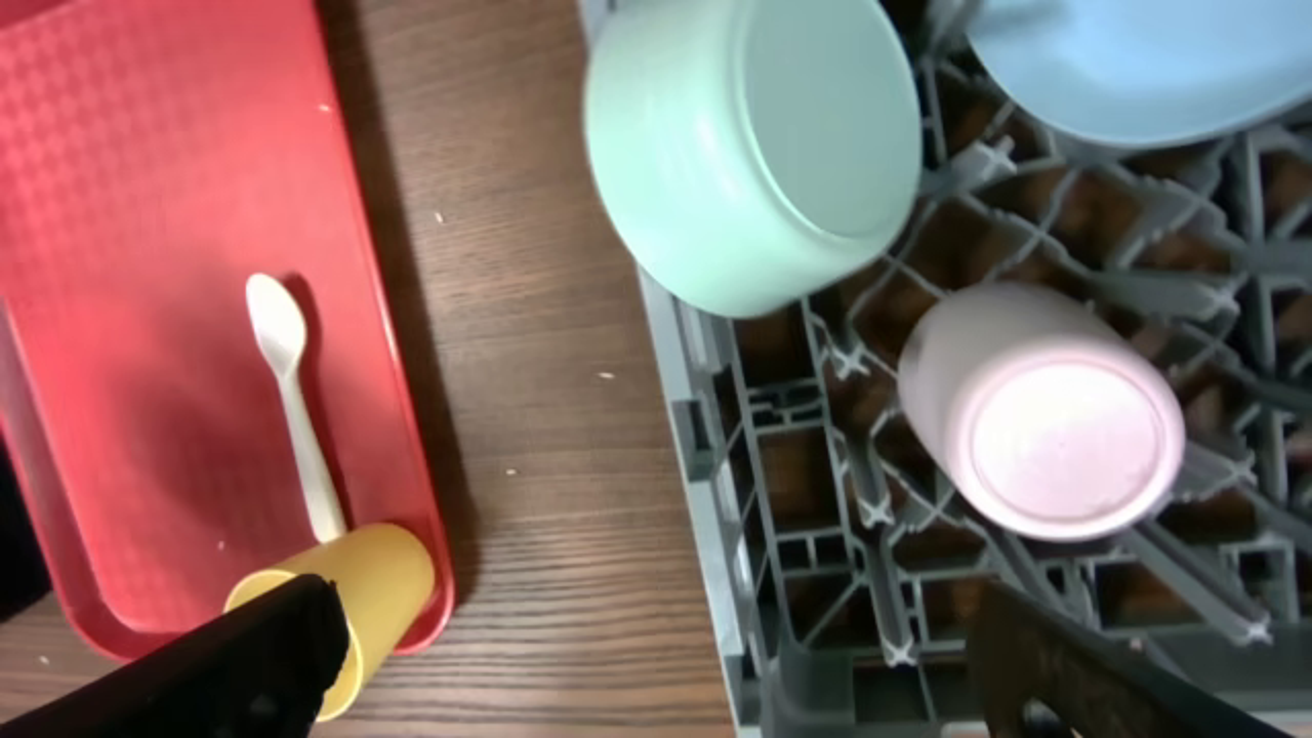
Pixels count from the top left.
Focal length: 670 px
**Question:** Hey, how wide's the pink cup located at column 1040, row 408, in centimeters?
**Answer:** roughly 5.6 centimeters

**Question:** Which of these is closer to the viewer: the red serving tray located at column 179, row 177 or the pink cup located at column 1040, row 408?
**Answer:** the pink cup

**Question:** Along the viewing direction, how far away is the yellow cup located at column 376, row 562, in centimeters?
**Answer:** roughly 33.9 centimeters

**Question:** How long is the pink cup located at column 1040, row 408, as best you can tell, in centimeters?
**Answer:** roughly 8.7 centimeters

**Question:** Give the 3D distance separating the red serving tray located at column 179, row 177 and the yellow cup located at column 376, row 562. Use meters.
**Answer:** roughly 0.245 meters

